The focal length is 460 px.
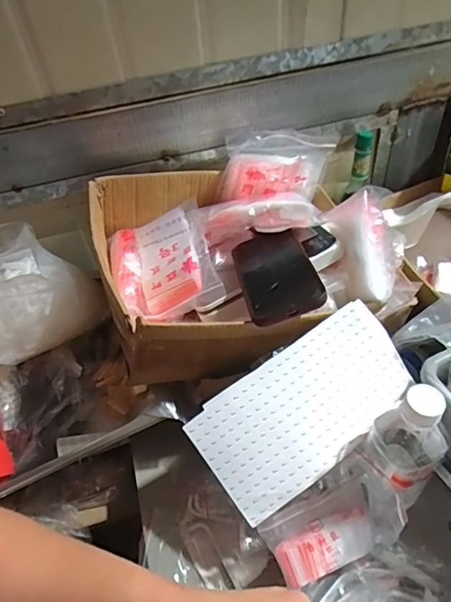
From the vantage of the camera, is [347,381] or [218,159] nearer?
[347,381]

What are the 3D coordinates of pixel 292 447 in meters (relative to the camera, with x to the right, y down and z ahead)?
(0.070, 0.153, 0.480)

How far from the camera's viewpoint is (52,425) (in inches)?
23.03

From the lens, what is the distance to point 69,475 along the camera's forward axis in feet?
2.16

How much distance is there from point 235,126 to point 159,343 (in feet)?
1.09

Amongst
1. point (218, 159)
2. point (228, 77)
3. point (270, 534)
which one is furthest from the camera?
point (218, 159)

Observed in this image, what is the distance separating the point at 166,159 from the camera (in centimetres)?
64.7

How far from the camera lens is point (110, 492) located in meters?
0.65

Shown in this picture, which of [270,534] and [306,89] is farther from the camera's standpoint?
[306,89]

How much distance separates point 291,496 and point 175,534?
0.17 meters

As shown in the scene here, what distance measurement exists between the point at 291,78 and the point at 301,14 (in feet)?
0.24

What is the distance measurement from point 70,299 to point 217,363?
205mm

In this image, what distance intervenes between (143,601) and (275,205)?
1.415ft

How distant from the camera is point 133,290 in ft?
1.90

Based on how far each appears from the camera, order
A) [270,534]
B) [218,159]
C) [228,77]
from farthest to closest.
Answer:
[218,159] > [228,77] > [270,534]

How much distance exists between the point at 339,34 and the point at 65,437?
61.0 centimetres

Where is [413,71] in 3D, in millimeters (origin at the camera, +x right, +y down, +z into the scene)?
(261, -318, 641)

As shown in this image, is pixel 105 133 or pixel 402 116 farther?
pixel 402 116

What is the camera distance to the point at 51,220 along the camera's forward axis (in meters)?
0.67

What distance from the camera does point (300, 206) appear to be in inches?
22.35

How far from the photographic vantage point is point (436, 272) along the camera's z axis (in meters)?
0.70

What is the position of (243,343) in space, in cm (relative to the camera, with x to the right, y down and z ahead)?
(2.1, 4.8, 52.0)

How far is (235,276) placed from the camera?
0.58 m
